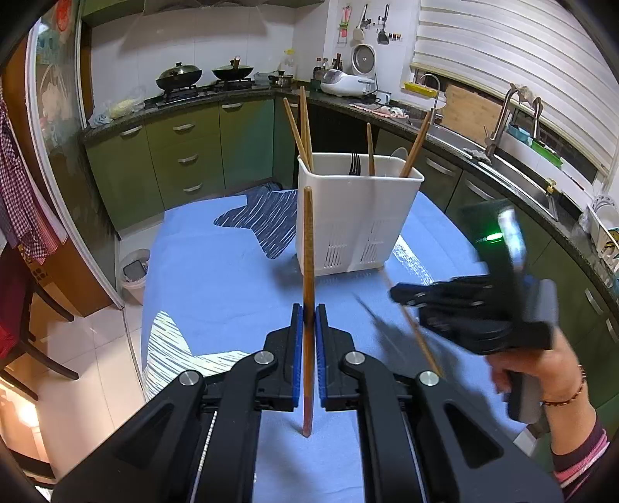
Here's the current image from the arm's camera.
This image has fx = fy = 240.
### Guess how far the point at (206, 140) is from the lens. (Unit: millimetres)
1304 mm.

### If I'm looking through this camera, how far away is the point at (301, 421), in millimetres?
198 mm.

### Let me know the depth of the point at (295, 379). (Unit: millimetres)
75 mm.

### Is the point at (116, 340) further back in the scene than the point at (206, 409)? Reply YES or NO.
YES.

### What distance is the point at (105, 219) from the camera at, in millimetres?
1106 mm.

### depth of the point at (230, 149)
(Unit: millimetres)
1463 mm.

